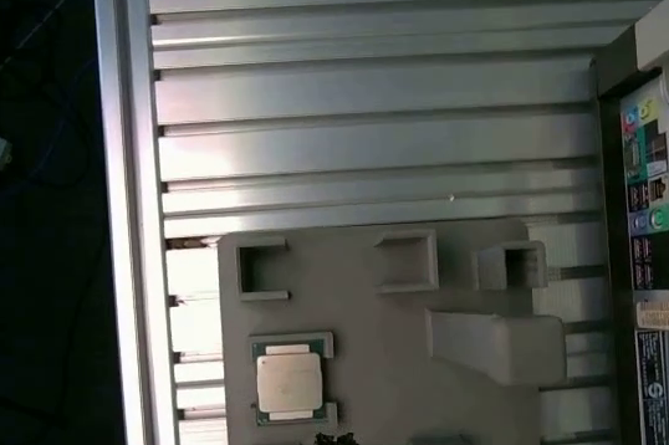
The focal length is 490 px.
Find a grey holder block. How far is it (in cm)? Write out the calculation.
Pixel: (519, 349)
Opposite edges: (494, 380), (497, 316)
Apparent size = √((497 − 494)² + (380 − 316)²) = 64 px
Actual size ≈ 2.7 cm
Depth = focal length × actual size ÷ apparent size = 490 × 2.7 ÷ 64 = 20.7 cm
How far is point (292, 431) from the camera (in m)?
0.34
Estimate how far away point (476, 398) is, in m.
0.34
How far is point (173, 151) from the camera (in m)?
0.34
